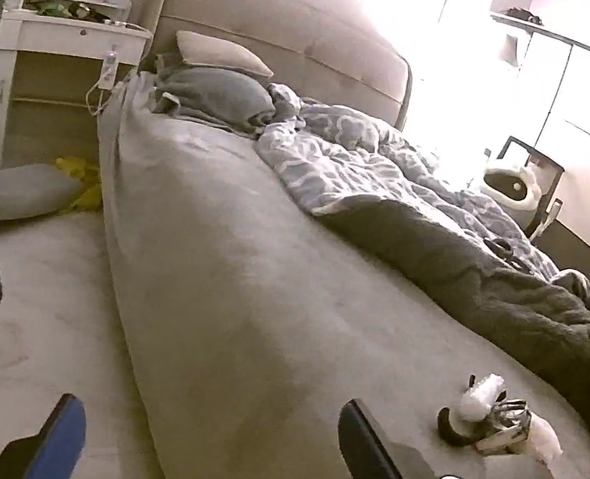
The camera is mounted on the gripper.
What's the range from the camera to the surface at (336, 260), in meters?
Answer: Approx. 0.584 m
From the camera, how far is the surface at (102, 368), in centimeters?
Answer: Approx. 73.9 cm
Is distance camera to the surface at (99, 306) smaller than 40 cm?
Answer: No
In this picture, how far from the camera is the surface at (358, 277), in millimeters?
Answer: Approx. 566 mm
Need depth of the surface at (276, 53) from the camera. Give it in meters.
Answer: Approx. 1.726 m
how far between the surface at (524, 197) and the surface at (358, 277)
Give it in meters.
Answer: Approx. 1.904 m
